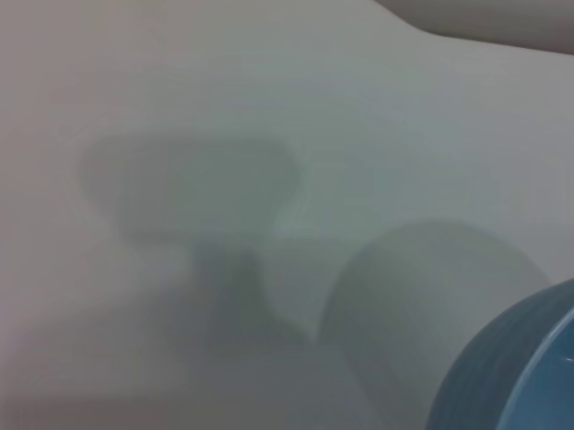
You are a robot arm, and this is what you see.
Q: camera to the spot at pixel column 448, row 320 distance pls
Tell me briefly.
A: Looks like 29 cm.
Q: Say which is nearer to the lens: the spot at pixel column 506, row 57 or the spot at pixel column 32, row 94. Answer in a sentence.
A: The spot at pixel column 32, row 94 is closest.
Q: Any idea how far the spot at pixel column 448, row 320 is from the spot at pixel column 506, row 57? Tell me briefly.
A: 18 cm or so.
Q: For the log: distance between the spot at pixel column 32, row 94 and the spot at pixel column 380, row 401? Answer in a sentence.
A: It's about 22 cm.
